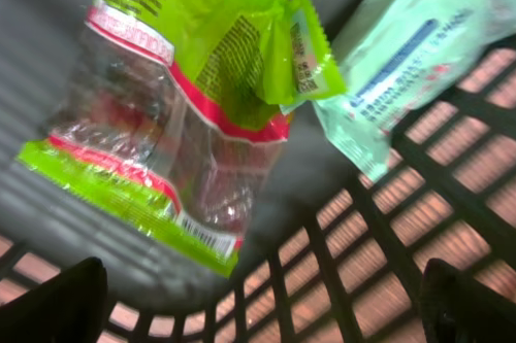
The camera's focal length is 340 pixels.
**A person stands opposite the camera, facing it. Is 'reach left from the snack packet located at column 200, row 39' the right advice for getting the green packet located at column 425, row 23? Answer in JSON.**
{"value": "yes"}

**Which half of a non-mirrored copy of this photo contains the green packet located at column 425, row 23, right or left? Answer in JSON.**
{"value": "right"}

